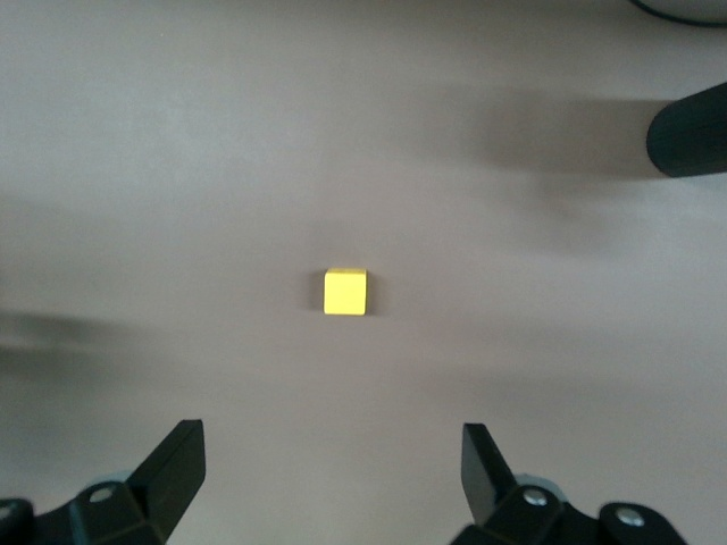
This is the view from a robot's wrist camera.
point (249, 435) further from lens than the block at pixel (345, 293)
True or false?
True.
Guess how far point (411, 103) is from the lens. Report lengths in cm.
54.7 cm.
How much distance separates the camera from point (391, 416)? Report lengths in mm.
606 mm.
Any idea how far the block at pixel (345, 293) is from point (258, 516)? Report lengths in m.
0.367 m.
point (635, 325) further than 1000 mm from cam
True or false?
False.
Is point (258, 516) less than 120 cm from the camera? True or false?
True.
